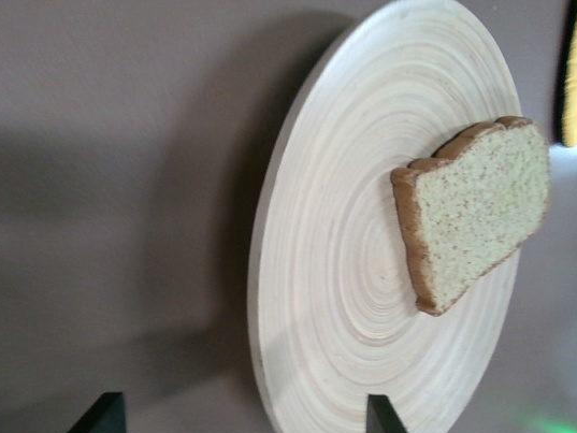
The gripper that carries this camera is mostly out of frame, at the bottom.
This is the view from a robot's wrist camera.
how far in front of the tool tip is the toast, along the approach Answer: Approximately 14.9 centimetres.
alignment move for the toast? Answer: Adjust 16.1 centimetres to the right and 8.8 centimetres up.
